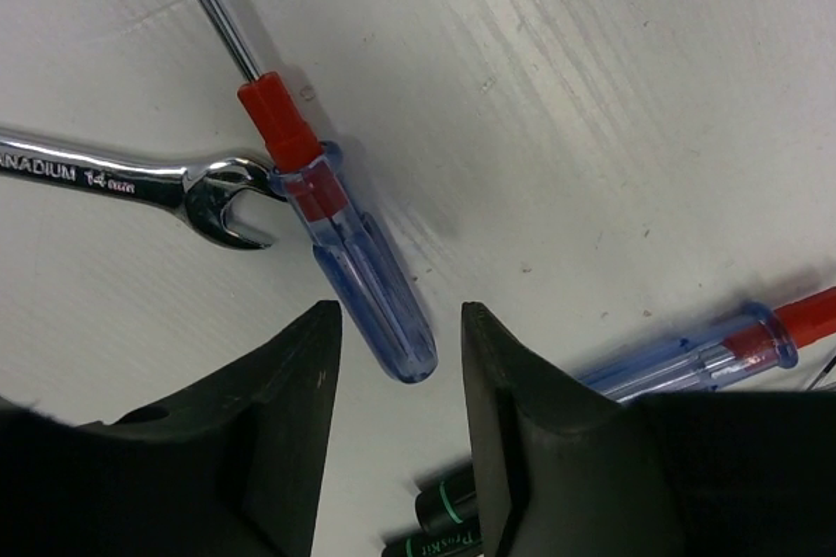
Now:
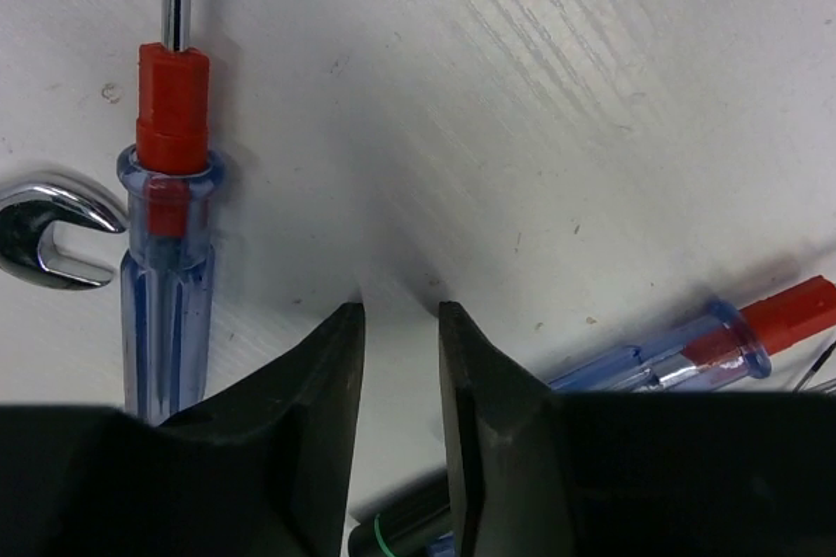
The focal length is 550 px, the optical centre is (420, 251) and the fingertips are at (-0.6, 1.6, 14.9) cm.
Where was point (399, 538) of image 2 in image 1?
[462, 502]
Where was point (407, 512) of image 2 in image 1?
[471, 479]
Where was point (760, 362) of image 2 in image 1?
[790, 353]
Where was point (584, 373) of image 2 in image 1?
[636, 360]
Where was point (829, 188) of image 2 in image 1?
out of view
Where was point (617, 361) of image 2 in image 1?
[666, 350]
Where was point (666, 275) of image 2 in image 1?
[712, 279]
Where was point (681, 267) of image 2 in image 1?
[724, 272]
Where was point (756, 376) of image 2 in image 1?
[785, 366]
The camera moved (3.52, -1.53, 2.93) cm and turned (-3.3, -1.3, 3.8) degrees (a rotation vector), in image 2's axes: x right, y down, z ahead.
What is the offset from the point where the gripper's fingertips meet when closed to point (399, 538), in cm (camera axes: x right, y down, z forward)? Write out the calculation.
Same point in image 1: (462, 502)
Lens distortion: small
With the camera's turn undone = (462, 502) rotated by (3.3, 1.3, -3.8) degrees = (489, 462)
Parallax in x = 489 − 399 = 90 px
Pixels from centre = 489 − 420 = 69 px
Depth = (focal length × move right − pixels from centre × move ahead) ÷ parallax = (550 × 3.52 − 69 × 2.93) ÷ 90 = (1936 − 202.17) ÷ 90 = 1733.83 ÷ 90 = 19.3 cm
Right of the camera = (x − centre x) × depth ÷ focal length = (399 − 420) × 19.3 ÷ 550 = -0.7 cm
Down from the camera = (y − centre y) × depth ÷ focal length = (538 − 251) × 19.3 ÷ 550 = 10.1 cm
From the fingertips = (right, down, depth) − fingertips = (-0.7, 10.1, 19.3) − (-0.6, 1.6, 14.9) = (-0.1, 8.5, 4.4) cm
Between the fingers? no
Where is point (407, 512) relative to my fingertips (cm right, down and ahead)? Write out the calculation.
Same point in image 1: (471, 479)
Lens distortion: small
With the camera's turn undone = (471, 479) rotated by (3.3, 1.3, -3.8) degrees = (496, 439)
Parallax in x = 496 − 407 = 89 px
Pixels from centre = 496 − 420 = 76 px
Depth = (focal length × move right − pixels from centre × move ahead) ÷ parallax = (550 × 3.52 − 76 × 2.93) ÷ 89 = (1936 − 222.68) ÷ 89 = 1713.32 ÷ 89 = 19.3 cm
Right of the camera = (x − centre x) × depth ÷ focal length = (407 − 420) × 19.3 ÷ 550 = -0.5 cm
Down from the camera = (y − centre y) × depth ÷ focal length = (512 − 251) × 19.3 ÷ 550 = 9.2 cm
From the fingertips = (right, down, depth) − fingertips = (-0.5, 9.2, 19.3) − (-0.6, 1.6, 14.9) = (0.1, 7.6, 4.4) cm
Between the fingers? no
